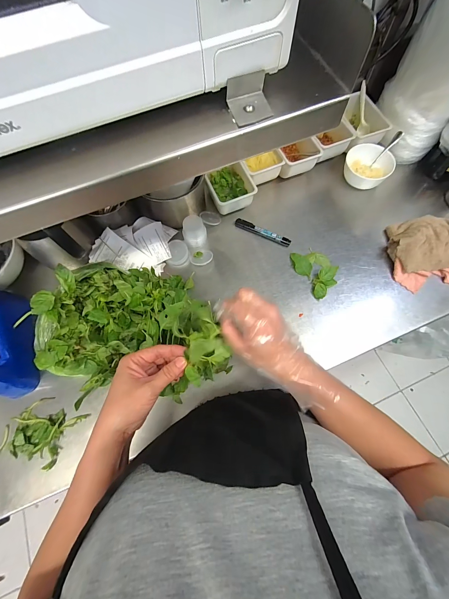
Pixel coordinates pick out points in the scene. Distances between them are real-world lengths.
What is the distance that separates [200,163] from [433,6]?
2.048ft

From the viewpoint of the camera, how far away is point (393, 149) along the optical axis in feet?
2.001

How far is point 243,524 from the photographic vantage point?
0.180 m

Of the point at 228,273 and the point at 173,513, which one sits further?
the point at 228,273

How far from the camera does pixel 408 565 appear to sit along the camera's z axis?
0.149m

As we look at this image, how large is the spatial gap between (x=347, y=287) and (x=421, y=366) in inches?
42.87

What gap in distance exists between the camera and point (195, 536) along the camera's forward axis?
0.174m

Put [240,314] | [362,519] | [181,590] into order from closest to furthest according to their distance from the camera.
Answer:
1. [181,590]
2. [362,519]
3. [240,314]

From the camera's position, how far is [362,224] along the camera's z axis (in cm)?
85.9

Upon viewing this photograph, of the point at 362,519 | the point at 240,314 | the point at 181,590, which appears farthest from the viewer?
the point at 240,314

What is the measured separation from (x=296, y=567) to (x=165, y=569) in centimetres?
8.1

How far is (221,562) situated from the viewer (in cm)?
16.0

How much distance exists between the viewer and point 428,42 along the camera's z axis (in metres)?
0.490

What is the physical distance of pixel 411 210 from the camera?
0.710 metres

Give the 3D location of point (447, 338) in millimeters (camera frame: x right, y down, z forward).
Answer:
(588, 102, 680)

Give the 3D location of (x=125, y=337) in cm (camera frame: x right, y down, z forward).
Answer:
(-18.3, 7.0, 47.6)

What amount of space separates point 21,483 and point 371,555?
54.5 centimetres

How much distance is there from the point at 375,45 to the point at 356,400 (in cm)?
73.7

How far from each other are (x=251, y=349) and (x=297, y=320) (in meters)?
0.240

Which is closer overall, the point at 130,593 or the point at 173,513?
the point at 130,593

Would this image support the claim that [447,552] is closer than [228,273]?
Yes

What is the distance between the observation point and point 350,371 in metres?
1.297

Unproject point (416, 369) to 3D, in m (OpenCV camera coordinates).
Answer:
(0.942, 0.344, 1.264)
